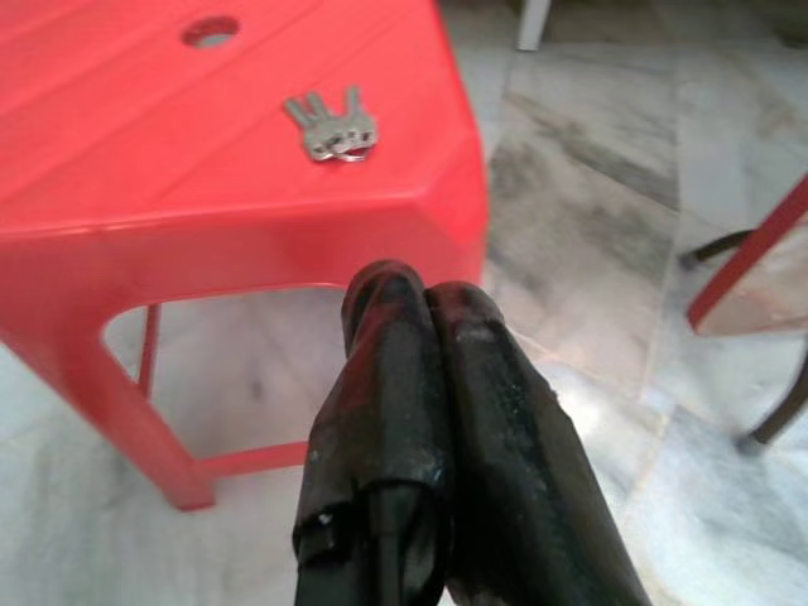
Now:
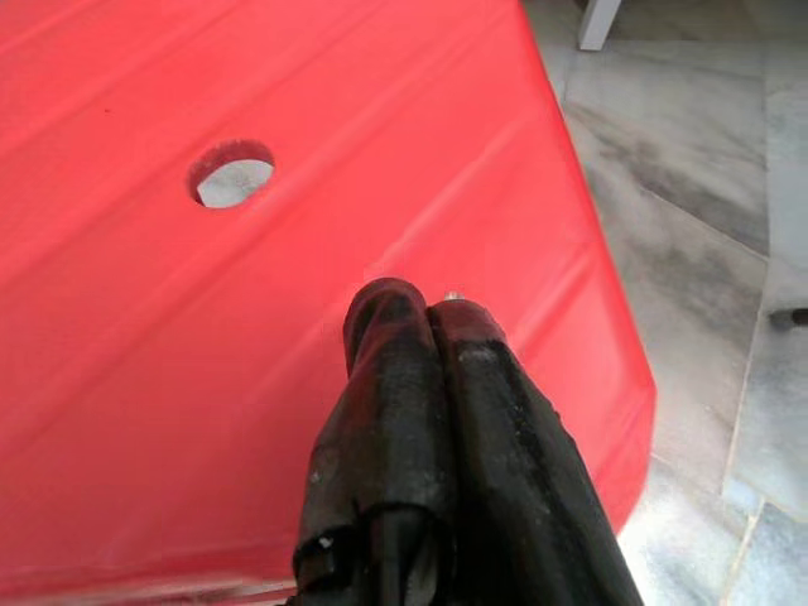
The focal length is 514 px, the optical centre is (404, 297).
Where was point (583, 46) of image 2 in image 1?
[520, 46]
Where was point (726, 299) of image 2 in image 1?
[643, 246]
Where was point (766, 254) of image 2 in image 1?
[676, 209]
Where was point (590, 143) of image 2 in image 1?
[528, 124]
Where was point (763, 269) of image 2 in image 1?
[673, 221]
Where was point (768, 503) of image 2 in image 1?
[678, 405]
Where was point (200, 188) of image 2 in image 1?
[187, 43]
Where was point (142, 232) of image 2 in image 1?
[150, 57]
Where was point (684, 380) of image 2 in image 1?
[608, 310]
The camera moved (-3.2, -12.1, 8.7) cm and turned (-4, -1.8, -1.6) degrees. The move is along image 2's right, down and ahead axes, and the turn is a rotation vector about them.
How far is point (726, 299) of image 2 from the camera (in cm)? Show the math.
In image 1: (643, 246)
Lens distortion: small
With the camera's turn undone = (643, 246) rotated by (4, 1.8, 1.6) degrees = (667, 215)
Shift in y = 215 − 299 = -84 px
Pixels from centre = 215 − 297 = -82 px
Depth = (focal length × move down − pixels from centre × move ahead) ÷ shift = (514 × (-12.1) − (-82) × 8.7) ÷ (-84) = (-6219.4 − (-713.4)) ÷ (-84) = -5506 ÷ (-84) = 65.5 cm
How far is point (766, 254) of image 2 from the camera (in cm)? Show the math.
In image 1: (676, 209)
Lens distortion: small
With the camera's turn undone = (676, 209) rotated by (4, 1.8, 1.6) degrees = (704, 178)
Shift in y = 178 − 254 = -76 px
Pixels from centre = 178 − 297 = -119 px
Depth = (focal length × move down − pixels from centre × move ahead) ÷ shift = (514 × (-12.1) − (-119) × 8.7) ÷ (-76) = (-6219.4 − (-1035.3)) ÷ (-76) = -5184.1 ÷ (-76) = 68.2 cm
